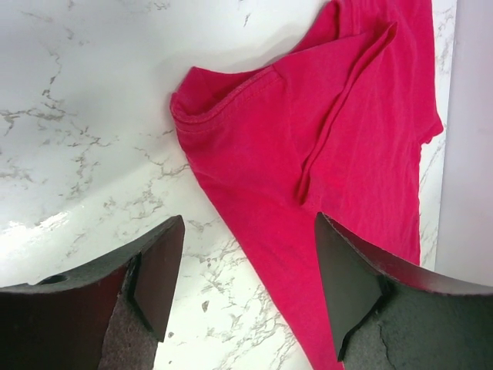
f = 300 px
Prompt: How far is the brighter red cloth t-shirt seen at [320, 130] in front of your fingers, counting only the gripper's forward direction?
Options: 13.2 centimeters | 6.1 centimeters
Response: 13.2 centimeters

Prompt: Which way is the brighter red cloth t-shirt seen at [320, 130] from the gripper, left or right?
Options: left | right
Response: right

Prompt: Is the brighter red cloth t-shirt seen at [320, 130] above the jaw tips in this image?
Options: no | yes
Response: yes

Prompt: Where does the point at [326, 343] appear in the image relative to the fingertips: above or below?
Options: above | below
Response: below

